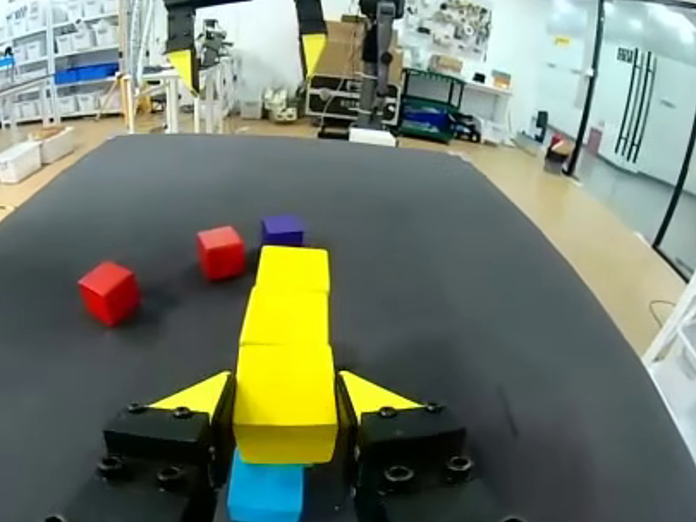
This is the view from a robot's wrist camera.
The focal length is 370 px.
Is the spot at (377,90) further back in the scene than the spot at (93,136)? Return a boolean. -> False
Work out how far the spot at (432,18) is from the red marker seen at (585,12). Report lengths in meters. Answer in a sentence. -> There isn't a red marker in this view.
Distance to the spot at (516,155) exceeds distance to the spot at (14,442) by how much? Report lengths in meters. Tell me briefly. -> by 3.81 m
